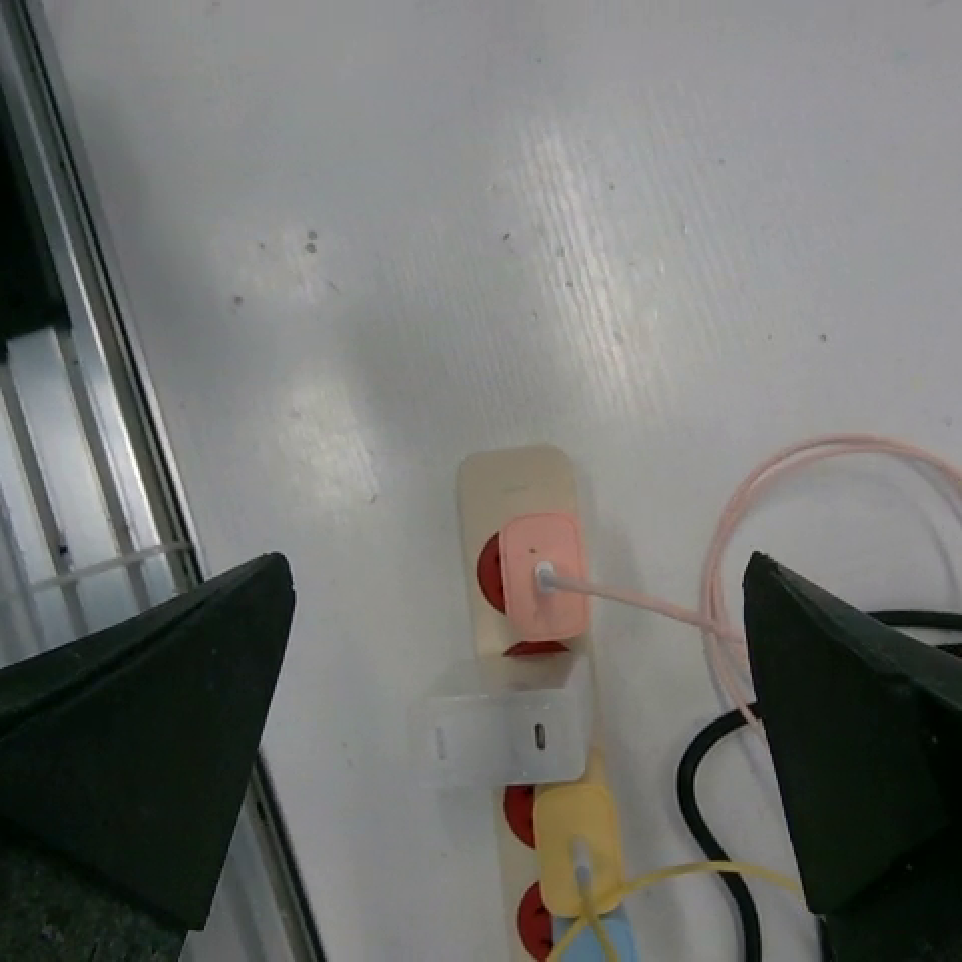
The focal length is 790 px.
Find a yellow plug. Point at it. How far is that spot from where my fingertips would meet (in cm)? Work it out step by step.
Where the fingertips would meet: pixel (512, 575), depth ≈ 14.9 cm
Yellow plug: pixel (576, 812), depth ≈ 25.7 cm
Forward = object depth − fingertip depth = 25.7 − 14.9 = 10.8 cm
Right of the fingertips ≈ 1.7 cm
Down from the fingertips ≈ 9.1 cm
Straight-line distance = √(forward² + right² + down²) = √(10.8² + 1.7² + 9.1²) = 14.2 cm
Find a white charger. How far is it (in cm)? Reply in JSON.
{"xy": [506, 720], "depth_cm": 24.5}
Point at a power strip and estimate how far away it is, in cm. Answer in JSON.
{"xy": [514, 482], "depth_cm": 30.8}
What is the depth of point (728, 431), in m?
0.336
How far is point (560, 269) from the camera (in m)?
0.339
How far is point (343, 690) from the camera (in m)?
0.333
